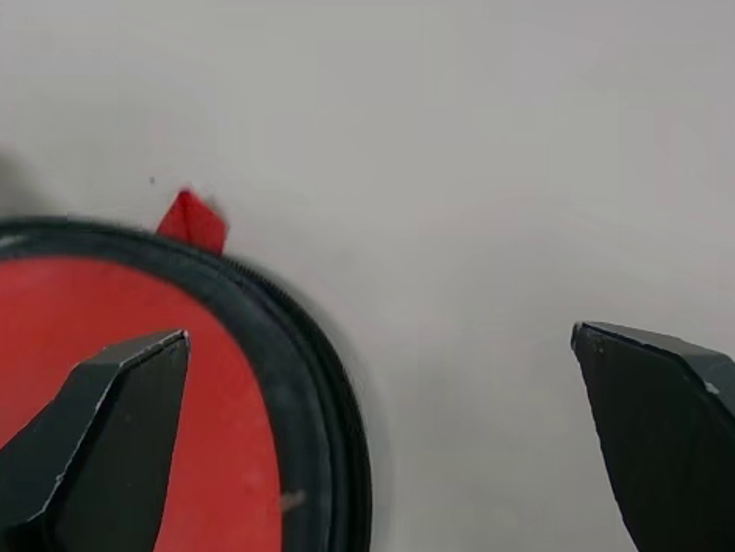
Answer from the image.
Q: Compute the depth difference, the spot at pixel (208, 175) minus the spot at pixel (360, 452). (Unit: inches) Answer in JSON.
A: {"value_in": 2.0}
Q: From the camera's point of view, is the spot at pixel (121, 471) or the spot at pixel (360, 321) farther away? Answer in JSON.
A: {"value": "spot at pixel (360, 321)"}
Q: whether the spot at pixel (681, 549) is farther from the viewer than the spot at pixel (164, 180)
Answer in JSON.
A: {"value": false}
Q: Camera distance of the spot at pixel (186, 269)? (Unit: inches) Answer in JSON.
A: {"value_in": 7.9}
